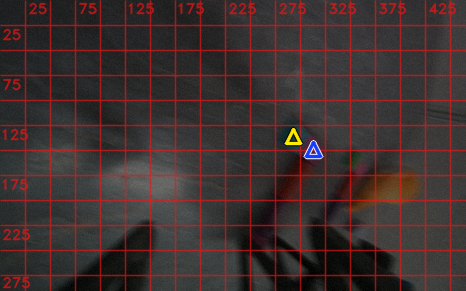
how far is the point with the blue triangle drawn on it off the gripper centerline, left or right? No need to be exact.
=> right by 111 mm
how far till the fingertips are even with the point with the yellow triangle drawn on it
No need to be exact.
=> 109 mm
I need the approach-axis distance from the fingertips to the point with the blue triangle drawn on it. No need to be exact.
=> 130 mm
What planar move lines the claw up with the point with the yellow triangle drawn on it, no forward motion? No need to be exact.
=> right by 71 mm, up by 6 mm
